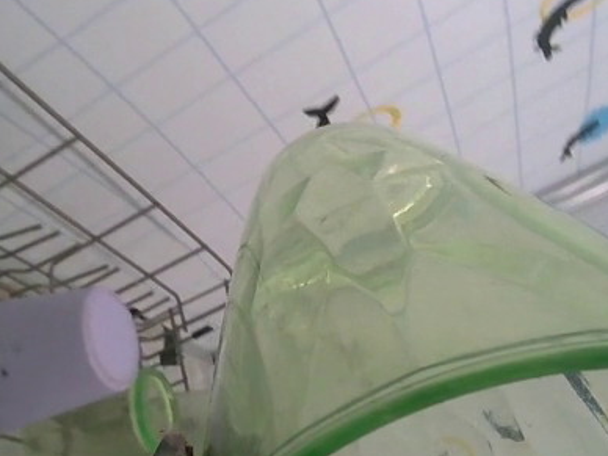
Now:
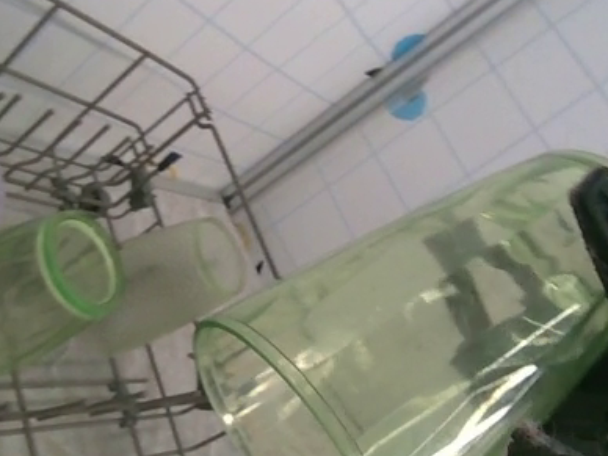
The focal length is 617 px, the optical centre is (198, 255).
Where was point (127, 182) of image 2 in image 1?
[161, 341]
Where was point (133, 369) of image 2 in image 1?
out of view
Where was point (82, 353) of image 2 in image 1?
out of view
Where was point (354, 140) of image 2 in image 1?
hidden
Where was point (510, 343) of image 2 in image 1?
moved
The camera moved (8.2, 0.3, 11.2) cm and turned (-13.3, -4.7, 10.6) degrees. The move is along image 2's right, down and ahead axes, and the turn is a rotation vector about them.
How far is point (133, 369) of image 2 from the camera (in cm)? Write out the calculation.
Same point in image 1: out of view, so can't triangulate
Estimated depth ~ 52.8 cm
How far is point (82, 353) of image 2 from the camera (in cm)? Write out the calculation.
Same point in image 1: out of view, so can't triangulate
Estimated depth ~ 48.7 cm
